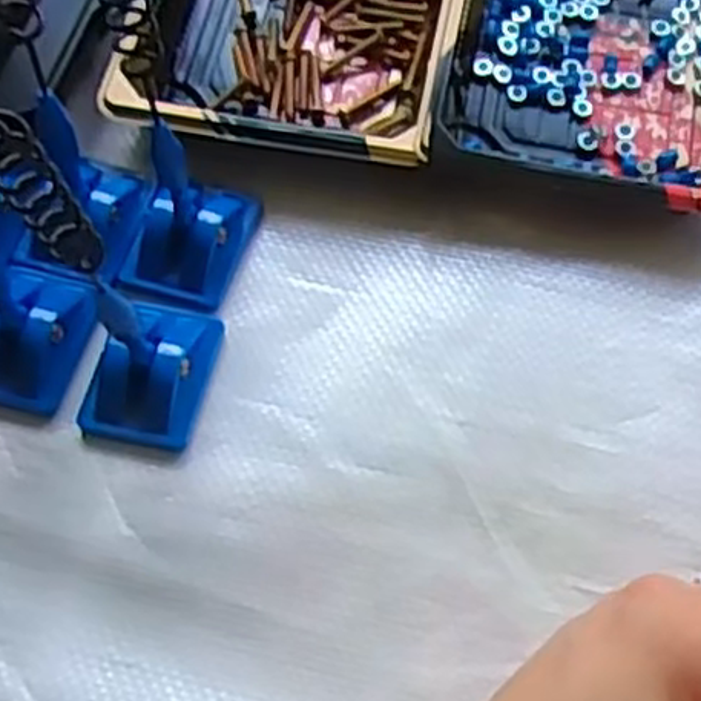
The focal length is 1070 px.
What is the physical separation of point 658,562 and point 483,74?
18.2cm

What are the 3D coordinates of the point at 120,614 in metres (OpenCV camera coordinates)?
(-0.065, 0.075, 0.311)

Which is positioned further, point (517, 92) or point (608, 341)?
point (517, 92)

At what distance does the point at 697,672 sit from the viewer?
0.743 ft

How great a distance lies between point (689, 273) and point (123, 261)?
0.186 meters

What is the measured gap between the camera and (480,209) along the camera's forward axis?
35.6 centimetres

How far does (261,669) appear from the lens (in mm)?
302

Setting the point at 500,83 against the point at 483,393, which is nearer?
the point at 483,393

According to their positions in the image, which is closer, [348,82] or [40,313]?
[40,313]

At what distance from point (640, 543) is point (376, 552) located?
0.255 feet

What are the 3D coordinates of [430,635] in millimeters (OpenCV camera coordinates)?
(23, 81, 302)

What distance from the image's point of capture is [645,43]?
0.387 m

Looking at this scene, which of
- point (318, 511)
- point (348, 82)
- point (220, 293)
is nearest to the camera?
point (318, 511)

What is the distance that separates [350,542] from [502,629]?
0.167ft

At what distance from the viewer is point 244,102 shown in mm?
384

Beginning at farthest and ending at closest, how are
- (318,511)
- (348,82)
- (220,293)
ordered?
(348,82)
(220,293)
(318,511)

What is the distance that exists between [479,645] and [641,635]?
3.00 inches

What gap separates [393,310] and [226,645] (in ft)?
0.377

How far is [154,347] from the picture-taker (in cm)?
32.8

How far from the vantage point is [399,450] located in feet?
1.061

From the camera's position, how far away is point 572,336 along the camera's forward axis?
33.7 centimetres

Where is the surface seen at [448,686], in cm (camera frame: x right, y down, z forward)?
(2.8, 9.4, 29.6)

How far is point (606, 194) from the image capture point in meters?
0.358
